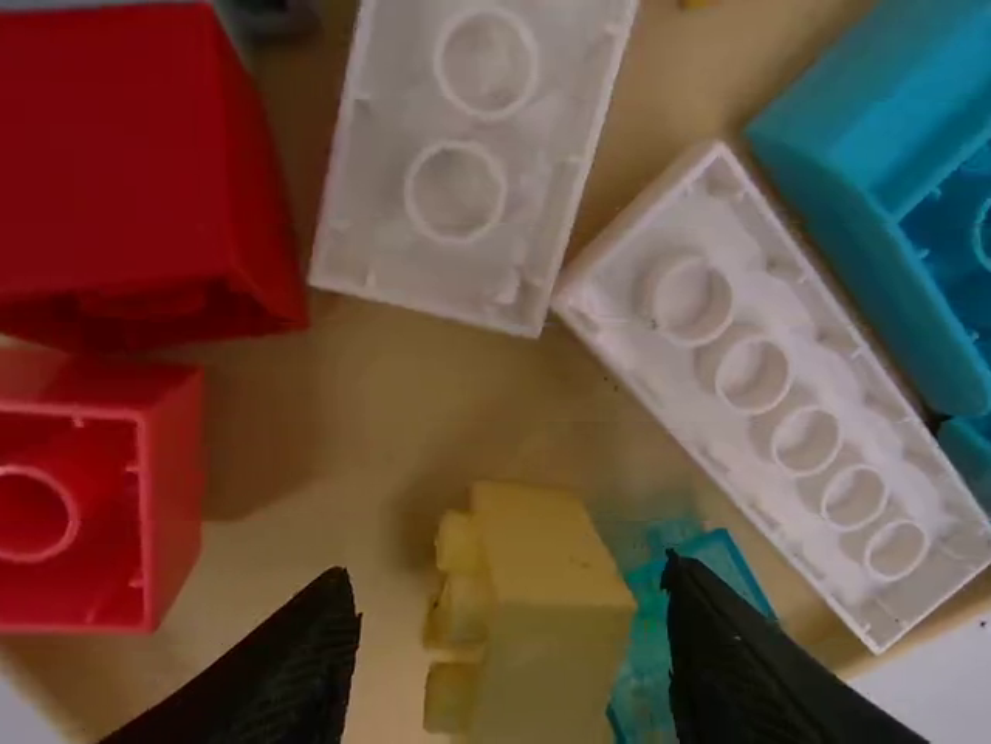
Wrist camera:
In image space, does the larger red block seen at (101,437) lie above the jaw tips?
Yes.

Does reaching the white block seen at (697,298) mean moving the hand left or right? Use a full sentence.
Aligning the TCP with the white block seen at (697,298) requires a shift to the right.

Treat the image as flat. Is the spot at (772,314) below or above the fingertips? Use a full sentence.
The spot at (772,314) appears above the fingertips in the image.

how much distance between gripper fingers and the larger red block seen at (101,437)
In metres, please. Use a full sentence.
The straight-line distance between the gripper tips and the larger red block seen at (101,437) is 0.063 metres.

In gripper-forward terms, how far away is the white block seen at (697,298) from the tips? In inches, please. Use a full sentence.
To be level with the white block seen at (697,298), the gripper must still advance 0.5 inches.

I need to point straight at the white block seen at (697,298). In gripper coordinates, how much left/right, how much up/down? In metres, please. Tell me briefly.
The gripper should go 0.027 metres right and 0.045 metres up.

